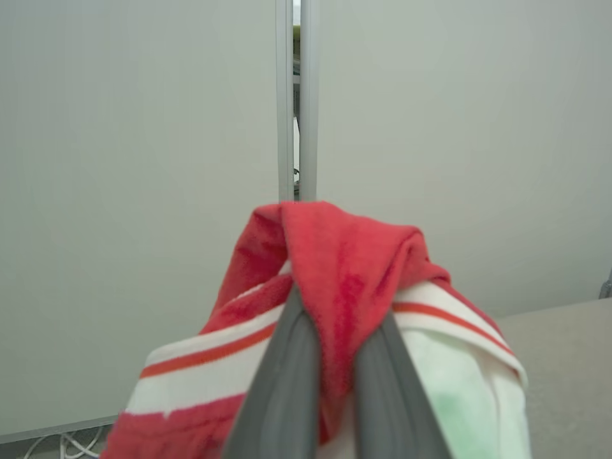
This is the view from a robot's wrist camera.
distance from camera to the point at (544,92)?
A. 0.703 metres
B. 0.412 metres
A.
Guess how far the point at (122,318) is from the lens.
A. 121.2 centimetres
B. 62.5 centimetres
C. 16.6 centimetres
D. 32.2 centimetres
B.
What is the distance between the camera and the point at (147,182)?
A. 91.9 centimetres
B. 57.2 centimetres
B.
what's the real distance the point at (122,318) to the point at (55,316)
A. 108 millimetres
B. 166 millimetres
A.
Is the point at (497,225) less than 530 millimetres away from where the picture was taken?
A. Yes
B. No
B.
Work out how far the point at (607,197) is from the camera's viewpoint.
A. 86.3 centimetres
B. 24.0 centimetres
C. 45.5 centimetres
A.
